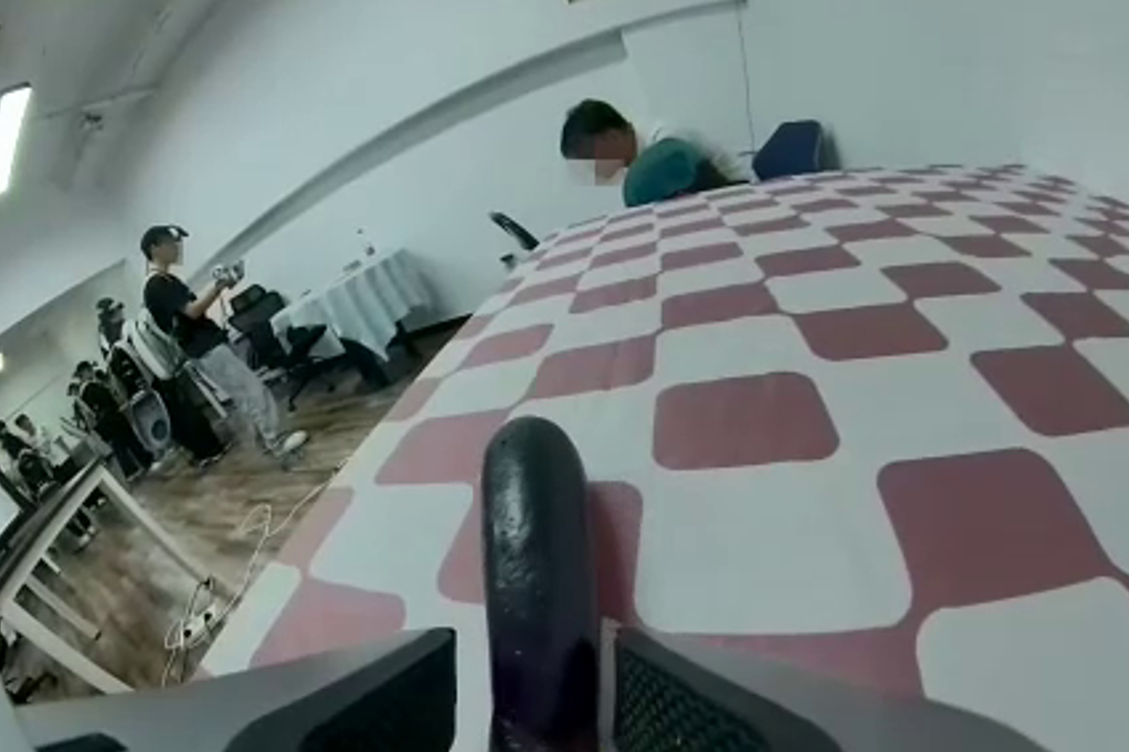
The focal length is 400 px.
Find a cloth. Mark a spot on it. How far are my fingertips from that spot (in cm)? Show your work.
Where the fingertips would meet: pixel (510, 625), depth ≈ 10.7 cm
Cloth: pixel (362, 309), depth ≈ 214.5 cm
Forward = object depth - fingertip depth = 214.5 - 10.7 = 203.8 cm
Right of the fingertips ≈ -98.4 cm
Down from the fingertips ≈ -78.8 cm
Distance = sqrt(forward^2 + right^2 + down^2) = sqrt(203.8^2 + (-98.4)^2 + (-78.8)^2) = 239.6 cm
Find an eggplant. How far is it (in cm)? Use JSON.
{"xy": [540, 567], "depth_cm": 10.6}
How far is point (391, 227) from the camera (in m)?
2.603
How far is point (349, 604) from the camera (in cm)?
17.6
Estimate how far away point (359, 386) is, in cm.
284.5
